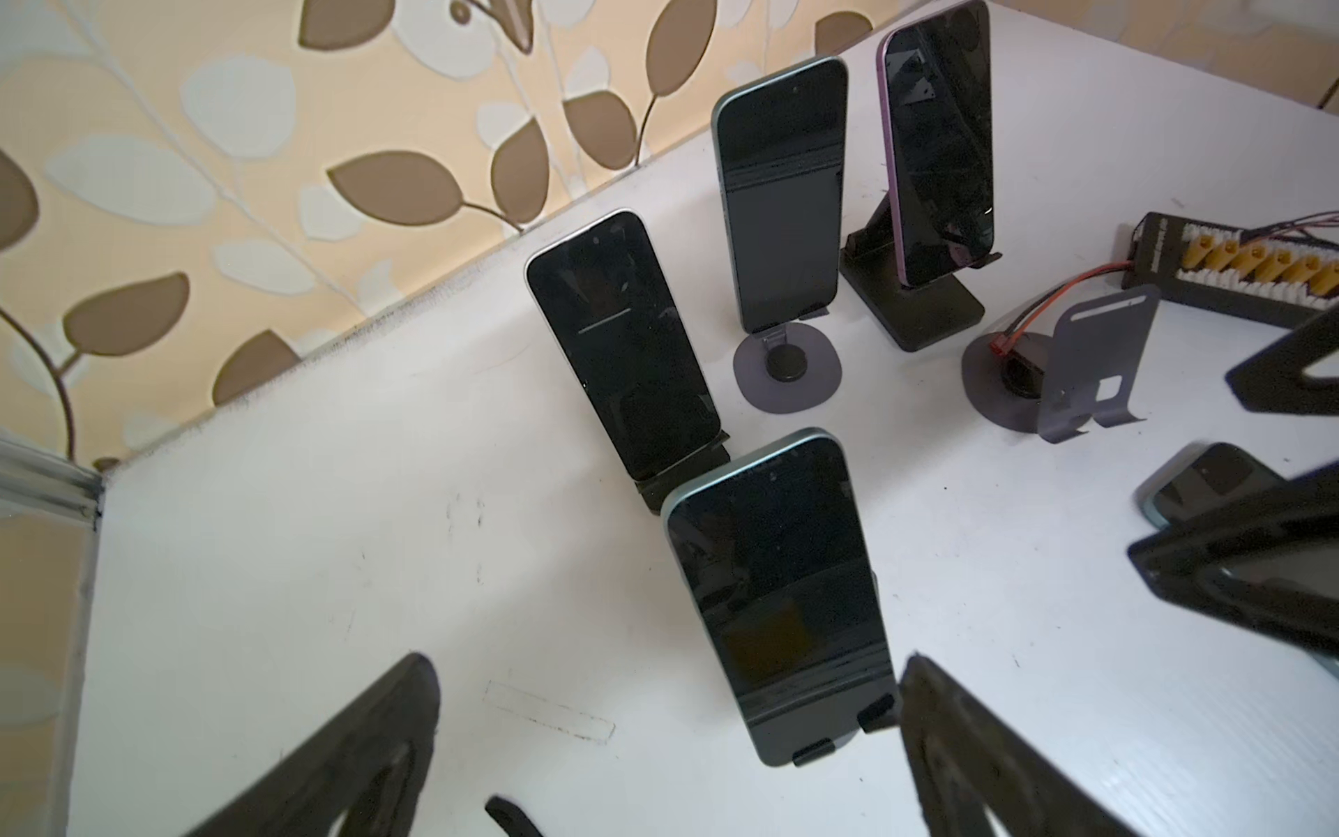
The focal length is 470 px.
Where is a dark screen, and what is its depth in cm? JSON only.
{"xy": [783, 602], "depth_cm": 18.6}
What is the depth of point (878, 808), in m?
0.244
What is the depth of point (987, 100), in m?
0.294
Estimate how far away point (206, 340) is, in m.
0.460
